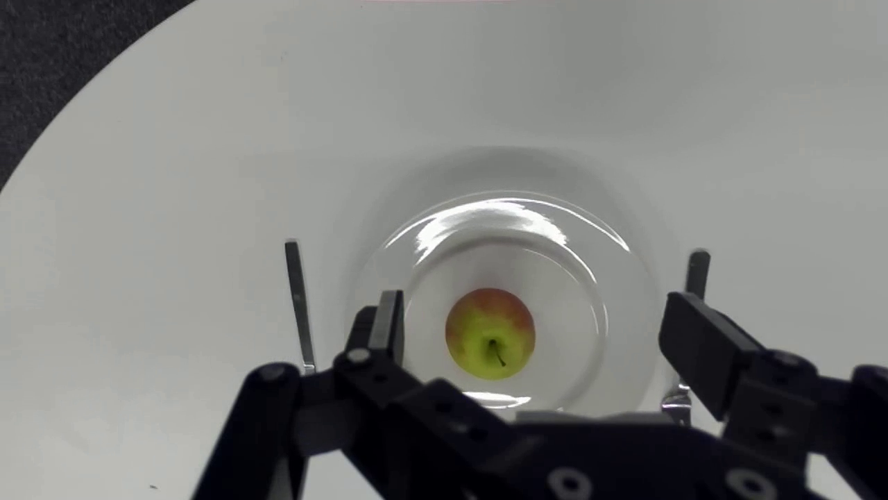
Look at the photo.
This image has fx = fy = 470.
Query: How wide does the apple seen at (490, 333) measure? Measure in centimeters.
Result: Around 6 cm across.
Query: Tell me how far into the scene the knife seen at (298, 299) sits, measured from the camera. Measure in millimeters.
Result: It's 406 mm away.
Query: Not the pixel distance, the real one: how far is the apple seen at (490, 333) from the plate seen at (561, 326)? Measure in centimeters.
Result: Somewhere around 9 cm.
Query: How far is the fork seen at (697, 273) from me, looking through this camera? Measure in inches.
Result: 15 in or so.
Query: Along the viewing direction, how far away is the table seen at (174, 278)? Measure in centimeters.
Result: 41 cm.
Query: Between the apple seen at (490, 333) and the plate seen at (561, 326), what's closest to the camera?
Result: The apple, I think.
